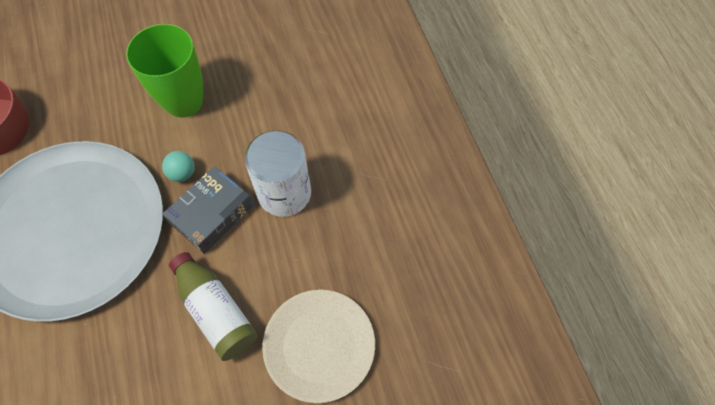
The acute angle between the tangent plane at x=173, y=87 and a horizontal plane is 88°.
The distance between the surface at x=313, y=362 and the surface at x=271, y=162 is 24.9 centimeters.
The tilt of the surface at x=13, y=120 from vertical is 2°.
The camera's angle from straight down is 25°.
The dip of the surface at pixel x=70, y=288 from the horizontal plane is 0°.
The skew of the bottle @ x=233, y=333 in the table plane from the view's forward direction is 37°.
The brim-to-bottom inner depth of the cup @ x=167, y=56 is 11.7 centimeters.
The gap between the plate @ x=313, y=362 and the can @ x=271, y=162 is 11.2 centimeters.
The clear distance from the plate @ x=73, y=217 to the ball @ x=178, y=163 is 1.5 centimeters.
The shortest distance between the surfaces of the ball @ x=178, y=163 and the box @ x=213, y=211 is 2.2 centimeters.
